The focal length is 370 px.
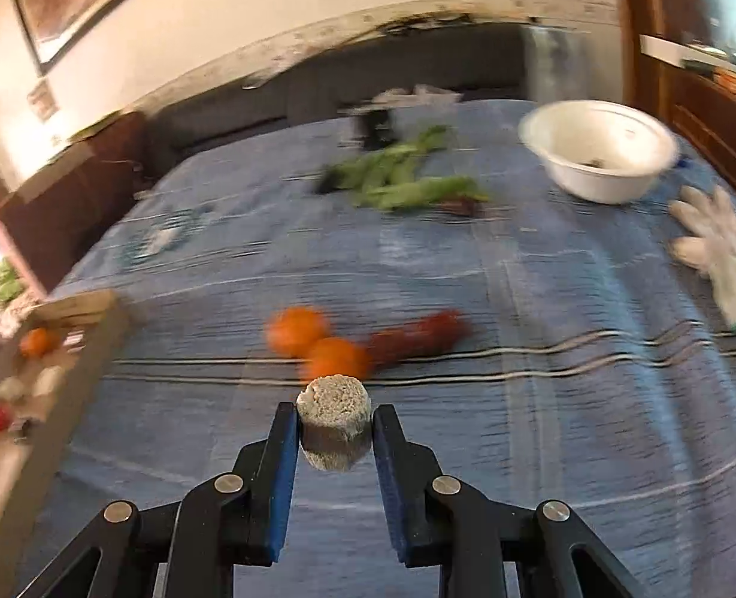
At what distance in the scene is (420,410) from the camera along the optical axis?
0.589 ft

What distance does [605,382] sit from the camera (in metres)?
0.16

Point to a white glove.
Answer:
[727,259]

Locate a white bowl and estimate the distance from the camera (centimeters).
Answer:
[601,151], 29.9 centimeters

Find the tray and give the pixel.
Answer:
[8,444]

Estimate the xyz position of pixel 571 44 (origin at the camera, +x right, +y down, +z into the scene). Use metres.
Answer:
(0.237, -0.288, 0.295)

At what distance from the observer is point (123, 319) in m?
0.27

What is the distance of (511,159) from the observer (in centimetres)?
35.7

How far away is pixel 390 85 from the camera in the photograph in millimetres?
1094

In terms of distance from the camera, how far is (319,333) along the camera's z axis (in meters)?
0.21

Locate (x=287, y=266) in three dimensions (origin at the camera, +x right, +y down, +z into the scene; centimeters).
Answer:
(-6.4, -2.6, 28.9)

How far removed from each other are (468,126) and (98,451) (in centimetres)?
53.7

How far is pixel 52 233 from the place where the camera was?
3.641 ft

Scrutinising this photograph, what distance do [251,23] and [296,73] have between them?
43.0 cm

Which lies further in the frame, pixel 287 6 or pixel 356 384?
pixel 287 6

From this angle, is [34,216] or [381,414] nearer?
[381,414]

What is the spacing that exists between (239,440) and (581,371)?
189mm

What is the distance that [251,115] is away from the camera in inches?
49.30

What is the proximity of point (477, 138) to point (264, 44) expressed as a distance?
1344mm

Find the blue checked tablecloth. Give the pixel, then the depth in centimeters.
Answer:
(577,384), 16.4 centimeters

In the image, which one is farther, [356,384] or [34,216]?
[34,216]
